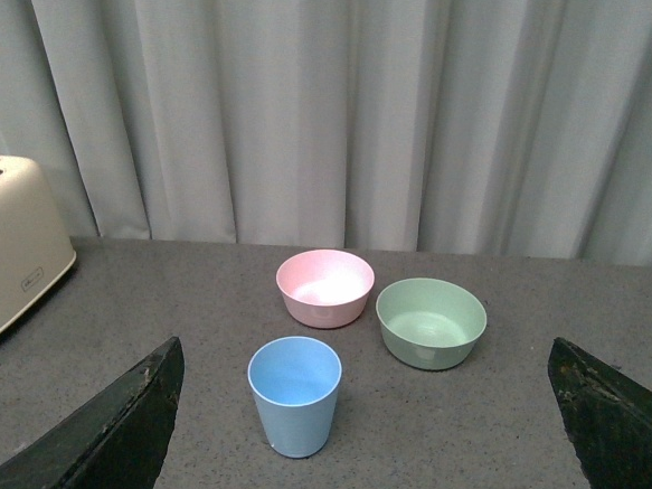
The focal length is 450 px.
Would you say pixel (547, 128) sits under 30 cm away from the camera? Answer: nope
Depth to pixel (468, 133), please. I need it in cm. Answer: Roughly 63.2 cm from the viewpoint.
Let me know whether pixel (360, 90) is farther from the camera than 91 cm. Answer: nope
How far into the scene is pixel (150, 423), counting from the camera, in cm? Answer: Estimated at 8.2 cm.
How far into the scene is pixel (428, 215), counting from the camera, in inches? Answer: 27.7 in from the camera.
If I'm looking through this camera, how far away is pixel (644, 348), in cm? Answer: Close to 50.9 cm.
